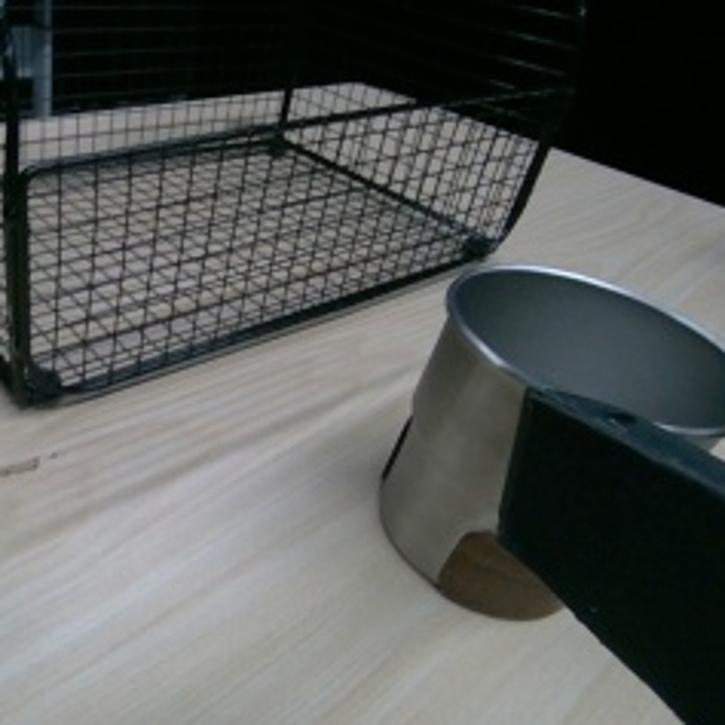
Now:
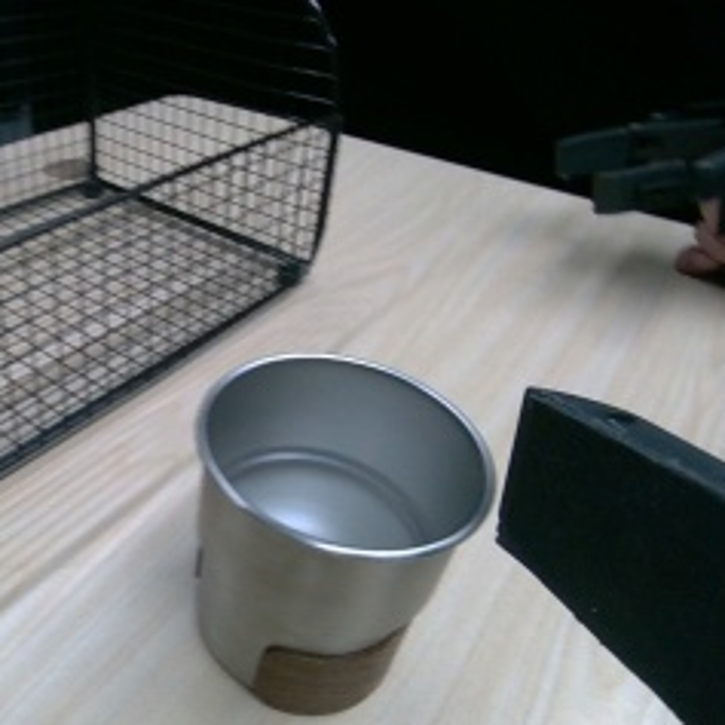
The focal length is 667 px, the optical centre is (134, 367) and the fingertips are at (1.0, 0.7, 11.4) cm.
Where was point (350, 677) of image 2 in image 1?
[549, 579]
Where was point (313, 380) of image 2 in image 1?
[552, 296]
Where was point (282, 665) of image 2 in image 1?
[483, 550]
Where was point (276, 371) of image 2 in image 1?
[518, 280]
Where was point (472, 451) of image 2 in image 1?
out of view
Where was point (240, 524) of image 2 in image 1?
[488, 388]
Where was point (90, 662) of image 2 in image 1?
[275, 526]
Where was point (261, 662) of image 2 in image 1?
[457, 548]
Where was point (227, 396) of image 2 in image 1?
[471, 291]
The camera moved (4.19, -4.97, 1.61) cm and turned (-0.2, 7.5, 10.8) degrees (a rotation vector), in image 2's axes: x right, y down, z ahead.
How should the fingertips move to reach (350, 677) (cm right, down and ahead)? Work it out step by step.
Match in image 1: (549, 579)
Lens distortion: small
Corrected for the turn = (549, 579) rotated by (0.2, -7.5, -10.8) degrees = (465, 494)
Parallax in y = 494 - 677 = -183 px
Pixels from centre = 494 - 367 = 127 px
Depth = (focal length * move down - pixels from centre * move ahead) / parallax = (667 * (-4.97) - 127 * 1.61) / (-183) = (-3314.99 - 204.47) / (-183) = -3519.46 / (-183) = 19.2 cm
Right of the camera = (x - centre x) * depth / focal length = (350 - 134) * 19.2 / 667 = 6.2 cm
Down from the camera = (y - centre y) * depth / focal length = (677 - 367) * 19.2 / 667 = 8.9 cm
From the fingertips = (right, down, depth) - fingertips = (6.2, 8.9, 19.2) - (1.0, 0.7, 11.4) = (5.2, 8.2, 7.8) cm
Is that point where the fingertips would close? no
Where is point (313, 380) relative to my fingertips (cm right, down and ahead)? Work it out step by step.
Match in image 1: (552, 296)
Lens distortion: small
Corrected for the turn = (552, 296) rotated by (0.2, -7.5, -10.8) degrees = (421, 234)
Parallax in y = 234 - 380 = -146 px
Pixels from centre = 234 - 367 = -133 px
Depth = (focal length * move down - pixels from centre * move ahead) / parallax = (667 * (-4.97) - (-133) * 1.61) / (-146) = (-3314.99 - (-214.13)) / (-146) = -3100.86 / (-146) = 21.2 cm
Right of the camera = (x - centre x) * depth / focal length = (313 - 134) * 21.2 / 667 = 5.7 cm
Down from the camera = (y - centre y) * depth / focal length = (380 - 367) * 21.2 / 667 = 0.4 cm
From the fingertips = (right, down, depth) - fingertips = (5.7, 0.4, 21.2) - (1.0, 0.7, 11.4) = (4.7, -0.3, 9.8) cm
Is that point where the fingertips would close? no
